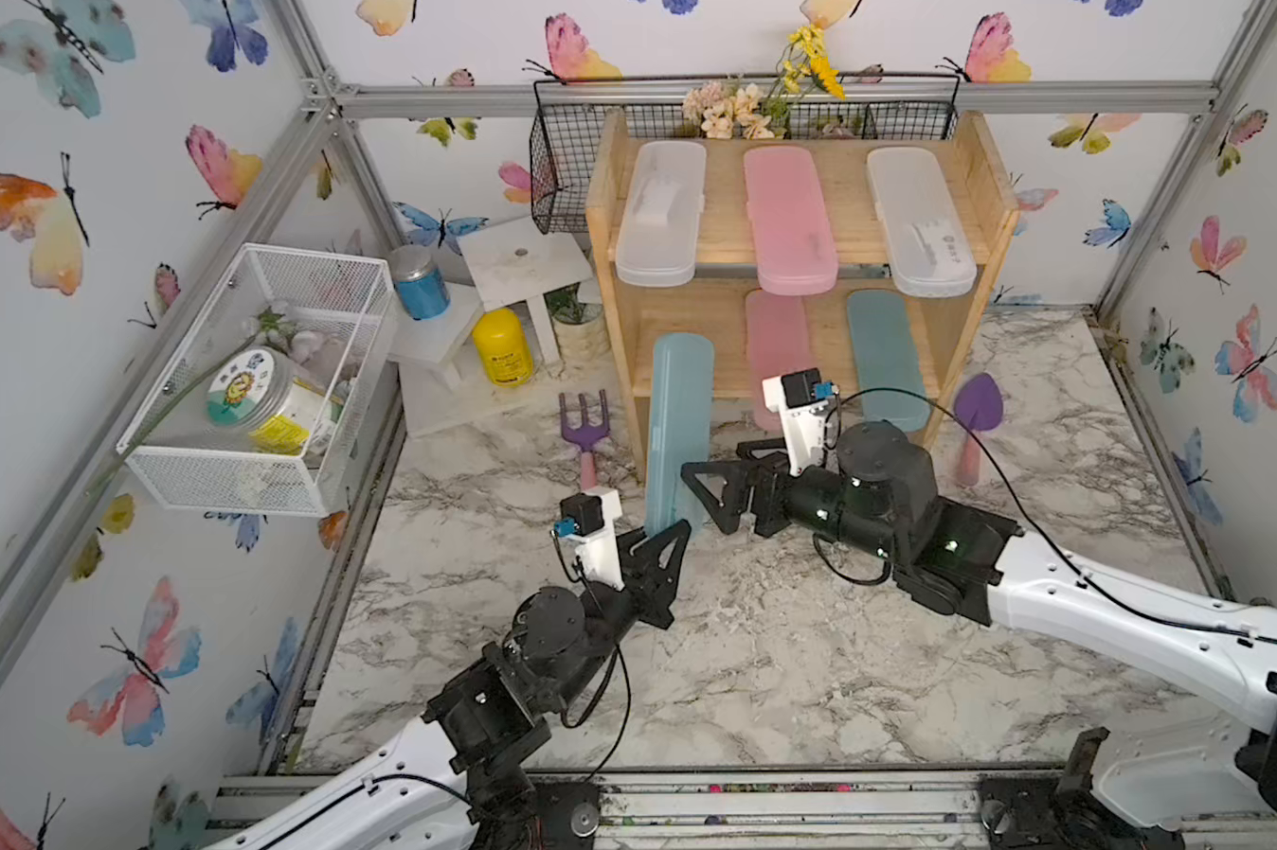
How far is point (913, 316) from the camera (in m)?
0.935
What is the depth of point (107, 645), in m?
0.650
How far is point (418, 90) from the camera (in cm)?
95.7
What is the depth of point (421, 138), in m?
1.023
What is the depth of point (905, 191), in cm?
73.7
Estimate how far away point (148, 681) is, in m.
0.692
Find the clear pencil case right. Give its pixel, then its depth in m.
(926, 243), 0.671 m
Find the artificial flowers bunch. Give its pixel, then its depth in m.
(730, 108), 0.829 m
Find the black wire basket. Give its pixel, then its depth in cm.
(565, 116), 95.4 cm
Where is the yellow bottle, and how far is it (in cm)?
(508, 359), 106.0 cm
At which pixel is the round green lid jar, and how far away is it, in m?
(258, 390), 0.640 m
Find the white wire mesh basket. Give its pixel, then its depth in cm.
(271, 407), 63.7 cm
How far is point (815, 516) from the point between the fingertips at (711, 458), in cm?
13.4
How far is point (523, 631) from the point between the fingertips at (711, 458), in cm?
24.1
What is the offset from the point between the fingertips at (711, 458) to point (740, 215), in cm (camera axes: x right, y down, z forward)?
2.8, -24.3, 0.0
